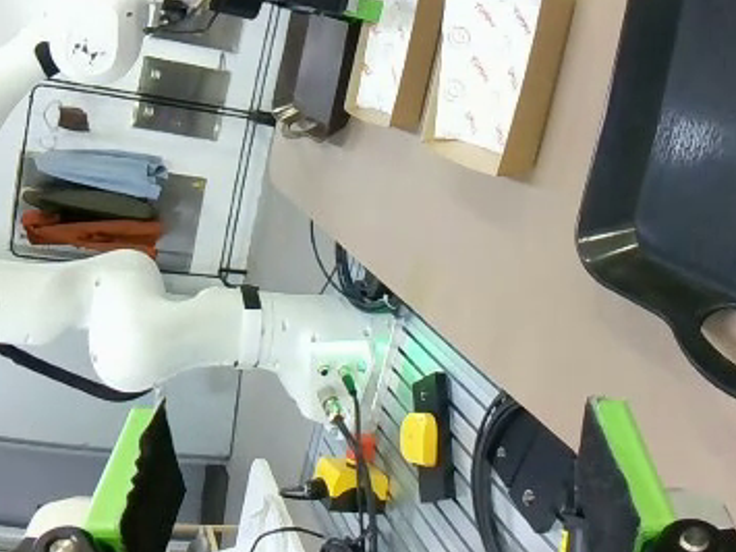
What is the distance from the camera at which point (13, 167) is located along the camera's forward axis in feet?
12.611

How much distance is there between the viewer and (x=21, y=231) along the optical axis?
12.955 ft

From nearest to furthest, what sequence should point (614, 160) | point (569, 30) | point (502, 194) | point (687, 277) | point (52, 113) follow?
point (687, 277)
point (614, 160)
point (569, 30)
point (502, 194)
point (52, 113)

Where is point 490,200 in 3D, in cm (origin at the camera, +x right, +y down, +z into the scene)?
(9.0, -5.5, 54.9)

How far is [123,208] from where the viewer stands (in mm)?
4086

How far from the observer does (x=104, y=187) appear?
400.6 cm

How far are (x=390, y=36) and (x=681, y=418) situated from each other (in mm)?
483

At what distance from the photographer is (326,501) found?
0.968 m

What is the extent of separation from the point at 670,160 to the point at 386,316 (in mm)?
662

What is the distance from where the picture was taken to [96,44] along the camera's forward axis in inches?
26.30

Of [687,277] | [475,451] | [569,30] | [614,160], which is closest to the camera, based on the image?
[687,277]

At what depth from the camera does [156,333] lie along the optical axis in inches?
36.83

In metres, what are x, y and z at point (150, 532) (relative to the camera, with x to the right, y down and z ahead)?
(-0.034, 0.041, 0.112)

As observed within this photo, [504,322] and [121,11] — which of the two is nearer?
[504,322]

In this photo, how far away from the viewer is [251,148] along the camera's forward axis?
426.1 cm

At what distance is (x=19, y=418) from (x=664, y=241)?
4.519 meters

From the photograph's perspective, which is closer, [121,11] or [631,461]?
[631,461]

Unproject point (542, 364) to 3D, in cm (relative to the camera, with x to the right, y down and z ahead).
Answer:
(11.1, 5.7, 47.2)

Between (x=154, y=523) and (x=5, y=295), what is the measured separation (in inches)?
33.86

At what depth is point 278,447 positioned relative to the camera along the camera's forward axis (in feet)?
11.710

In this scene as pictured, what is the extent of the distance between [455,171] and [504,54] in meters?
0.120

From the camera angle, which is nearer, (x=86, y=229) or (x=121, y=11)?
(x=121, y=11)

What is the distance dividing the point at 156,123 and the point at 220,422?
1800 millimetres
